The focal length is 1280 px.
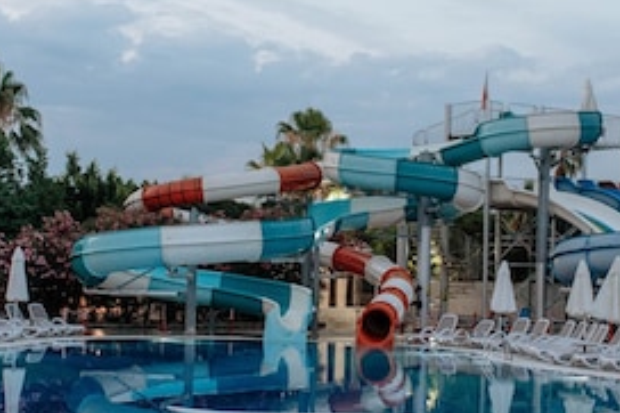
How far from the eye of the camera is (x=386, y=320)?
2793 centimetres

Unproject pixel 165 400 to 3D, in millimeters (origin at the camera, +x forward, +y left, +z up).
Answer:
(17111, 1933, -2582)

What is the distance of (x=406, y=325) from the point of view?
3114 cm

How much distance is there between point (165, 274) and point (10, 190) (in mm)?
7619

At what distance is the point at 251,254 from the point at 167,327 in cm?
594

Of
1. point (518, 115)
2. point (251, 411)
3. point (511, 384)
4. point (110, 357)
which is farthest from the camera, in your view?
point (518, 115)

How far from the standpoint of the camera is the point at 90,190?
121 feet

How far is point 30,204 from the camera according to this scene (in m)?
35.6

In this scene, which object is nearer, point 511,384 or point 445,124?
point 511,384

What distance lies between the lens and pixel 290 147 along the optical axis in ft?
145

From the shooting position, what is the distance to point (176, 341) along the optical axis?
29692 millimetres

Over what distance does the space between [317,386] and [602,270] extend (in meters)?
11.1

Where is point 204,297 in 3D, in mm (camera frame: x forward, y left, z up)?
(30936, 2564, -2200)

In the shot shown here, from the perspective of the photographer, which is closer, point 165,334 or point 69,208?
point 165,334

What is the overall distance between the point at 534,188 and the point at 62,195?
1331 cm

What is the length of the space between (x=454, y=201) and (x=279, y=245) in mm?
4766

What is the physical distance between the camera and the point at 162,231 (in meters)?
27.3

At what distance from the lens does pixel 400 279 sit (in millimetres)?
29456

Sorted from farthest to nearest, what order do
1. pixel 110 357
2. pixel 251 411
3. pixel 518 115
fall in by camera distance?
pixel 518 115
pixel 110 357
pixel 251 411

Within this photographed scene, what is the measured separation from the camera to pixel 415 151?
3249 cm

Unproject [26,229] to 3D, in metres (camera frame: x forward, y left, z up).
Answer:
(33.28, 7.43, -0.60)

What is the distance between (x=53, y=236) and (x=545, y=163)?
495 inches

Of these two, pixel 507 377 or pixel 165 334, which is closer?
pixel 507 377
